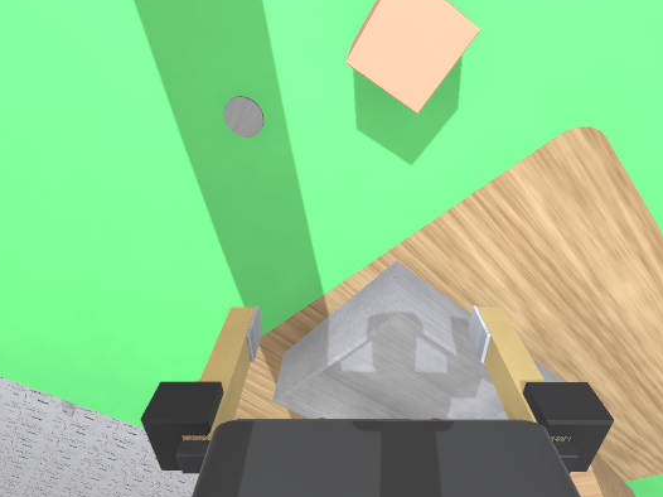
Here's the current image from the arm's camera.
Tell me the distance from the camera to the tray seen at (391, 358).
32.3 centimetres
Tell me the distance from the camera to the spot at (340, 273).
27.5 centimetres
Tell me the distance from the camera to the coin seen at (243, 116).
21.2 centimetres
